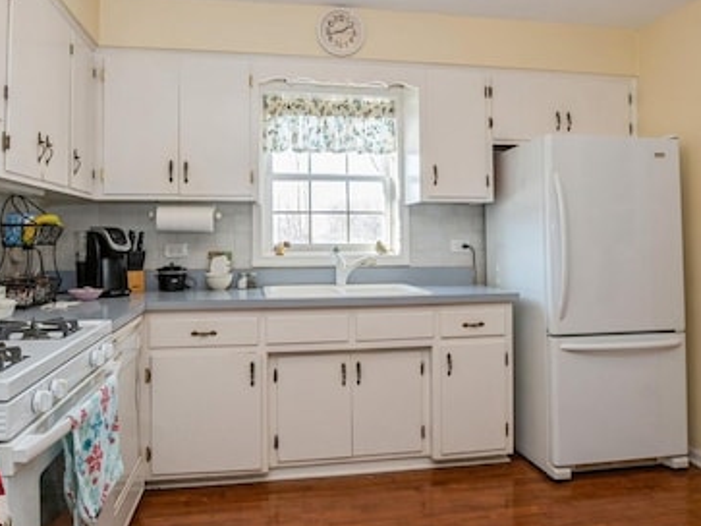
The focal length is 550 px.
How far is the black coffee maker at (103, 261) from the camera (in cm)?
266.2
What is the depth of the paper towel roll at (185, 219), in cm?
288.9
